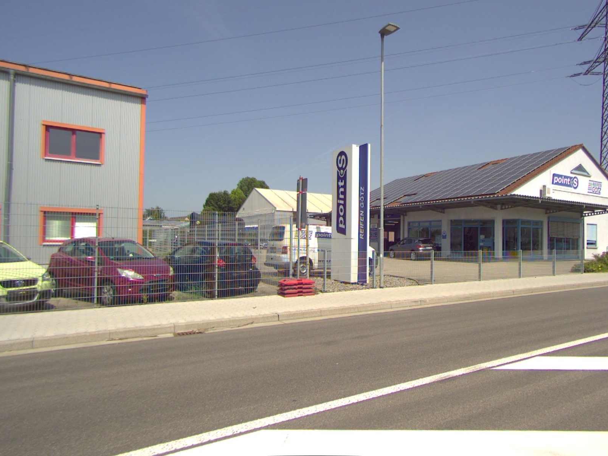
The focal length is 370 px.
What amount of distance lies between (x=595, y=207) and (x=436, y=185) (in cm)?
1312

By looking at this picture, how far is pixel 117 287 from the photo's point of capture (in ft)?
27.4

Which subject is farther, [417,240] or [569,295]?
[417,240]

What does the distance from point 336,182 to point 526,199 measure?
50.6 feet

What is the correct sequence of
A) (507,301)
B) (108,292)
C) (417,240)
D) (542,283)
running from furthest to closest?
1. (417,240)
2. (542,283)
3. (507,301)
4. (108,292)

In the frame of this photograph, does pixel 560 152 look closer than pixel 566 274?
No

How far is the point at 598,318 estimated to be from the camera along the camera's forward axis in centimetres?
702

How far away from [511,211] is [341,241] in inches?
681

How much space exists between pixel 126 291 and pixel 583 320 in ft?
30.5

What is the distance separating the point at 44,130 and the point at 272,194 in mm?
55232

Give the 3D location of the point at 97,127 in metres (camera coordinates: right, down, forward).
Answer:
(-8.26, -3.85, 15.36)

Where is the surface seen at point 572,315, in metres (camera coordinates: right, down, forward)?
(5.40, 1.69, 7.31)

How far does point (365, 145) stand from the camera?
1221 cm

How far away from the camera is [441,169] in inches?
1522

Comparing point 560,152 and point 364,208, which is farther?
point 560,152

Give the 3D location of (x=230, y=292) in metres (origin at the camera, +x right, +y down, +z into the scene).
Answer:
(-2.01, 1.71, 10.41)

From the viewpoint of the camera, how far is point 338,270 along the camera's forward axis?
12754 millimetres

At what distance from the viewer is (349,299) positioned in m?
8.92

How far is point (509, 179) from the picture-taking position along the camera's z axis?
25474 mm

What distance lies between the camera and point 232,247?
9476mm

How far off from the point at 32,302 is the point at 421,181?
112ft

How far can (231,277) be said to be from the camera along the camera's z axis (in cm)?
932

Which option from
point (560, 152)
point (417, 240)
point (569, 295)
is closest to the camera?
point (569, 295)
